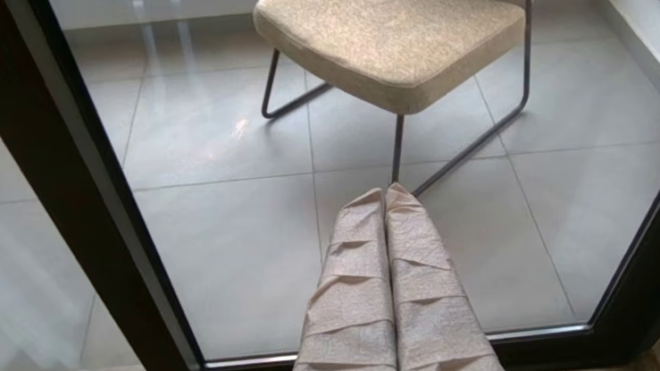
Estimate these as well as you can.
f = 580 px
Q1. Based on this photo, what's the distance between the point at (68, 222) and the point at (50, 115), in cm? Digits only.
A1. 16.8

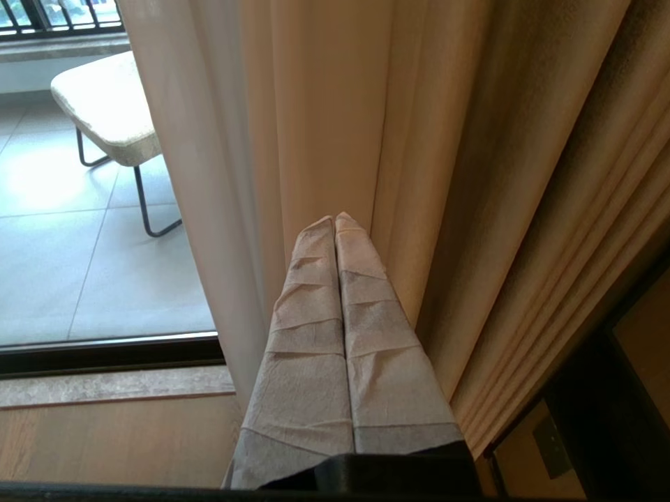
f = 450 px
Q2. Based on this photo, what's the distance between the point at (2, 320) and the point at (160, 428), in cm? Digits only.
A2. 57.8

